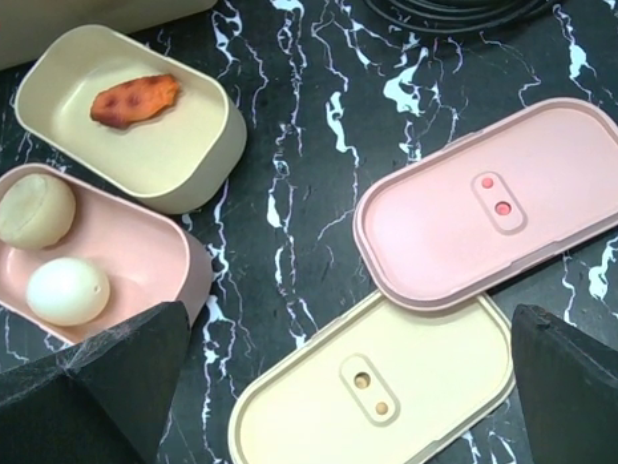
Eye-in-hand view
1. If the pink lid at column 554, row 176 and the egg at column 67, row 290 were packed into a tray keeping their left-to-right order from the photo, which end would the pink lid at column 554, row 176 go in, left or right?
right
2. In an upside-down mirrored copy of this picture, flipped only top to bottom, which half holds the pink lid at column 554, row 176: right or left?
right
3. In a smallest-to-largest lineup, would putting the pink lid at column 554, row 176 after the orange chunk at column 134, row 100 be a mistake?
no
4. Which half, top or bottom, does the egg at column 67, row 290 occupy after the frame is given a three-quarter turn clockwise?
bottom
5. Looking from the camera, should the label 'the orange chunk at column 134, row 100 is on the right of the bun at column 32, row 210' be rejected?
no
